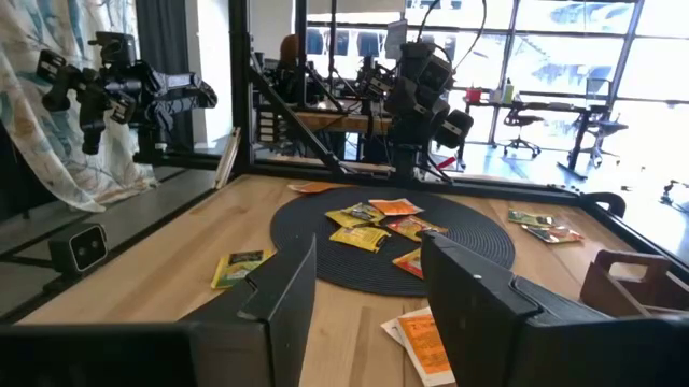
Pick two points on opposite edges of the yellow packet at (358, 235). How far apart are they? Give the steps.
True size ≈ 7.0 cm
Opposite edges: (338, 230), (382, 242)
Apparent size = √((382 − 338)² + (242 − 230)²) = 46 px
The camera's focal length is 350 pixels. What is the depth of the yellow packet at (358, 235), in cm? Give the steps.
Distance from the camera = focal length × true size / apparent size = 350 × 7.0 / 46 = 53.3 cm
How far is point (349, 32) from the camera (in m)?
4.646
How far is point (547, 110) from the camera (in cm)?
440.9
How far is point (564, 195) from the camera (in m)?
0.722
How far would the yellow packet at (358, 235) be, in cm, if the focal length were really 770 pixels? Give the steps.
Distance from the camera = focal length × true size / apparent size = 770 × 7.0 / 46 = 117.2 cm
